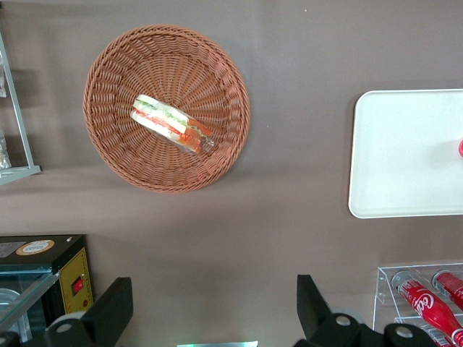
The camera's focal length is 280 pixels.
To be placed on the tray @ (407, 164), does the basket @ (168, 63) have to go down or up in the frame?
Down

Across the image, toward the tray @ (407, 164), which way does the basket @ (168, 63) need to go? Left or right?
Right

If the fingers spread to 600 millimeters, is the basket @ (168, 63) too wide for them?
No

